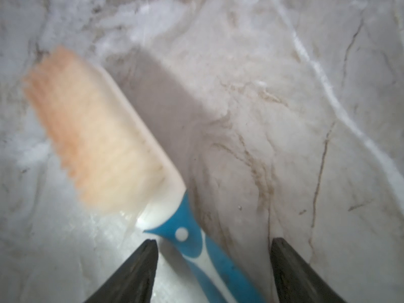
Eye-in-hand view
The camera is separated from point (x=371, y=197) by 8.7 cm.
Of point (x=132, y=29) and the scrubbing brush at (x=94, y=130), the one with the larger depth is point (x=132, y=29).
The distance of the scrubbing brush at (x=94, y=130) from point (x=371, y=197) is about 14.7 cm.
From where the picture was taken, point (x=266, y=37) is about 10.2 cm away.
